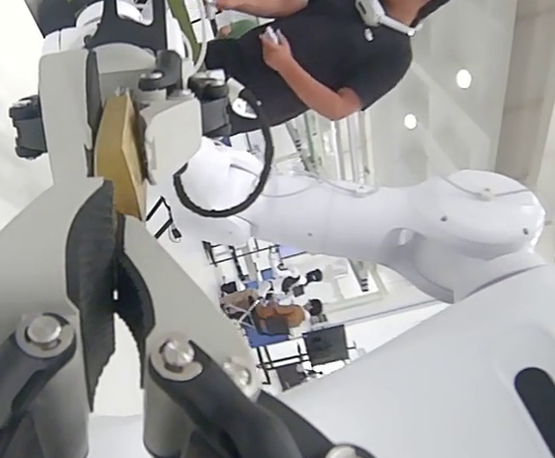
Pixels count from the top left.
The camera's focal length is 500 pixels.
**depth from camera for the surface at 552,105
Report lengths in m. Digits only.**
4.412

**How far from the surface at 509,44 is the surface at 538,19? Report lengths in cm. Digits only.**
36.7

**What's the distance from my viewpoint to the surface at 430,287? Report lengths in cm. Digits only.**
60.6

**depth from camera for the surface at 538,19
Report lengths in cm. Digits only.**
433.8

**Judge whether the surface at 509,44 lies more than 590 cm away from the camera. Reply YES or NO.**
NO.

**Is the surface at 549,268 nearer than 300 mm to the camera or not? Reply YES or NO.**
NO.

